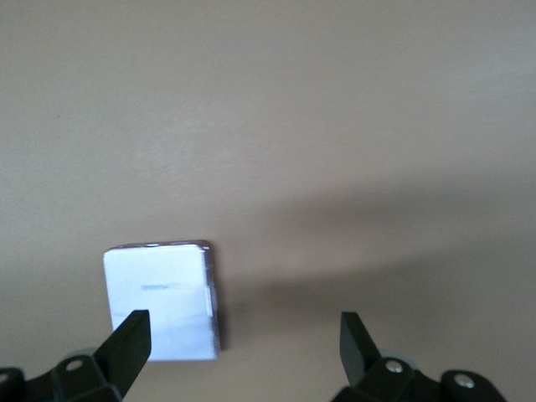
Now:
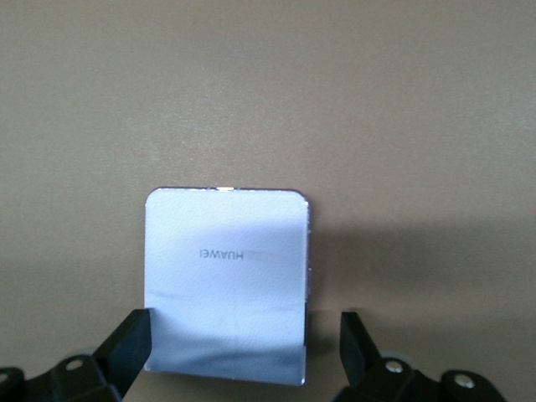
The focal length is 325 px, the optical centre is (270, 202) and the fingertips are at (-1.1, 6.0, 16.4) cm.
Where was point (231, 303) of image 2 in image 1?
[165, 316]
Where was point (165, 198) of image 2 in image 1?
[115, 256]
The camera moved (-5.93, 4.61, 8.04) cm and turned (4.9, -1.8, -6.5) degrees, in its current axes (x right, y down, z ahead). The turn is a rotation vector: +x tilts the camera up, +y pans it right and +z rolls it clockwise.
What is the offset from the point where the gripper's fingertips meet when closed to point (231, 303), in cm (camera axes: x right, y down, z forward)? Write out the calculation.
Same point in image 1: (165, 316)
Lens distortion: small
With the camera's turn undone = (165, 316) rotated by (-4.9, 1.8, 6.5) degrees = (159, 334)
Shift in x = 159 - 231 = -72 px
Pixels from centre = 159 - 270 = -111 px
Depth = (focal length × move right - pixels from centre × move ahead) / shift = (325 × (-5.93) - (-111) × 8.04) / (-72) = (-1927.25 - (-892.44)) / (-72) = -1034.81 / (-72) = 14.4 cm
Right of the camera = (x - centre x) × depth / focal length = (231 - 270) × 14.4 / 325 = -1.7 cm
Down from the camera = (y - centre y) × depth / focal length = (303 - 202) × 14.4 / 325 = 4.5 cm
From the fingertips = (right, down, depth) - fingertips = (-1.7, 4.5, 14.4) - (-1.1, 6.0, 16.4) = (-0.6, -1.5, -2.0) cm
Between the fingers? maybe
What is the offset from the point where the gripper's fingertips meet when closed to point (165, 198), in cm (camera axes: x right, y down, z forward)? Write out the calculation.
Same point in image 1: (115, 256)
Lens distortion: small
With the camera's turn undone = (115, 256) rotated by (-4.9, 1.8, 6.5) degrees = (118, 266)
Shift in y = 266 - 198 = 68 px
Pixels from centre = 266 - 202 = 64 px
Depth = (focal length × move down - pixels from centre × move ahead) / shift = (325 × 4.61 - 64 × 8.04) / 68 = (1498.25 - 514.56) / 68 = 983.69 / 68 = 14.5 cm
Right of the camera = (x - centre x) × depth / focal length = (165 - 270) × 14.5 / 325 = -4.7 cm
Down from the camera = (y - centre y) × depth / focal length = (198 - 202) × 14.5 / 325 = -0.2 cm
From the fingertips = (right, down, depth) - fingertips = (-4.7, -0.2, 14.5) - (-1.1, 6.0, 16.4) = (-3.6, -6.2, -1.9) cm
Between the fingers? no
